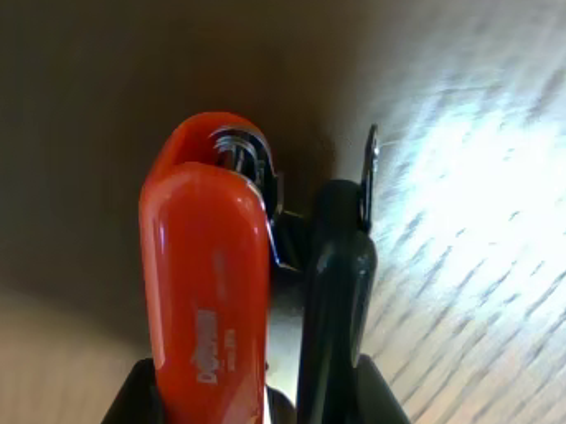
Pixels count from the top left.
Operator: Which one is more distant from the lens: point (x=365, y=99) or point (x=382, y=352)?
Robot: Seen from the camera, of point (x=365, y=99) and point (x=382, y=352) the further one is point (x=382, y=352).
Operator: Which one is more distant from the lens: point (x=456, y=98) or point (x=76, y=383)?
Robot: Seen from the camera, of point (x=456, y=98) and point (x=76, y=383) the further one is point (x=76, y=383).
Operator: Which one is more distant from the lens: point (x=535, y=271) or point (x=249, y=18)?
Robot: Seen from the camera, of point (x=535, y=271) and point (x=249, y=18) the further one is point (x=535, y=271).
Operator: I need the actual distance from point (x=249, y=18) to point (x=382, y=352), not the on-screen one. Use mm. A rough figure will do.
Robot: Taking depth into account, point (x=249, y=18) and point (x=382, y=352) are 65 millimetres apart.
